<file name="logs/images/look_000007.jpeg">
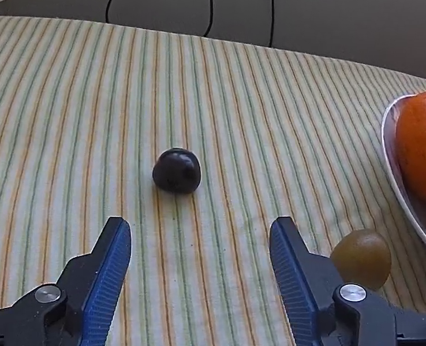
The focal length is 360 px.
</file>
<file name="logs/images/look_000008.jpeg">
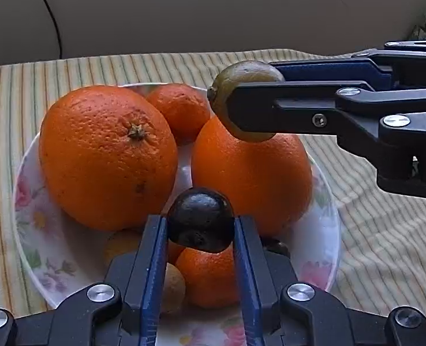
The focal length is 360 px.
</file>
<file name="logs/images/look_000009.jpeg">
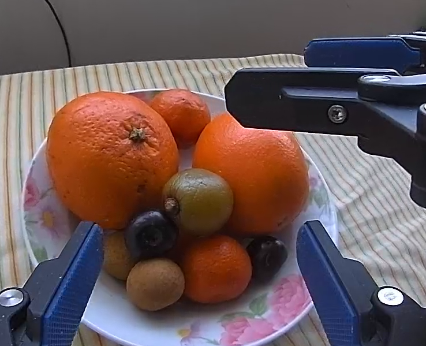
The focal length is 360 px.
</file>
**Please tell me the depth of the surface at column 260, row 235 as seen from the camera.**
around 18.1 centimetres

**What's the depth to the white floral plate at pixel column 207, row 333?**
around 14.9 centimetres

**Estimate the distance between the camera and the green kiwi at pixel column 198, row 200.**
around 15.4 centimetres

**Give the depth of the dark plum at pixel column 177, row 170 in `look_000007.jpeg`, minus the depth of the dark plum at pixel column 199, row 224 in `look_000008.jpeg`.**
5.8 centimetres

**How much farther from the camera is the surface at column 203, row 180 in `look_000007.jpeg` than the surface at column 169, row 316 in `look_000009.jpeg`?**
3.6 centimetres

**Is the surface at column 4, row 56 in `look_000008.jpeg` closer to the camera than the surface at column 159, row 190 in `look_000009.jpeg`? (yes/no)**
no

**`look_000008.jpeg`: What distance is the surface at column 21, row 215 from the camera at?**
around 14.7 centimetres

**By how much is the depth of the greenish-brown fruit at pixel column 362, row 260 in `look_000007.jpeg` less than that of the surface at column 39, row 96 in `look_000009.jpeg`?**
9.5 centimetres

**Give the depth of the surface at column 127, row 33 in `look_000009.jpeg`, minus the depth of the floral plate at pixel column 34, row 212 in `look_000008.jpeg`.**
30.0 centimetres

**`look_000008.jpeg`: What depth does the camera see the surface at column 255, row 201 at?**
around 16.3 centimetres

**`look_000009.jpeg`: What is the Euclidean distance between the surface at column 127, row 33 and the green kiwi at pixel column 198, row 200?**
around 37.8 centimetres

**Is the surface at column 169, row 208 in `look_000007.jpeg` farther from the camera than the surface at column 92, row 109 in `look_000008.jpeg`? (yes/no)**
yes

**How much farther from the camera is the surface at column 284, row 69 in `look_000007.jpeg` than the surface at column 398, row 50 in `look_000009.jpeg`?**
14.1 centimetres

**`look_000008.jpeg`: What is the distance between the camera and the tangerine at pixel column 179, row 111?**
around 19.3 centimetres

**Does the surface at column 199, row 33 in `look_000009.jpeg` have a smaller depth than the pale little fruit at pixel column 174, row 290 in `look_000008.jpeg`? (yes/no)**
no

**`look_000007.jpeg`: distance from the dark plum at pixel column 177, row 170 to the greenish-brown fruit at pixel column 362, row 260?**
around 10.0 centimetres

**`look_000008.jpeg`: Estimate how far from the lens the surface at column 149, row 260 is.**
around 9.4 centimetres

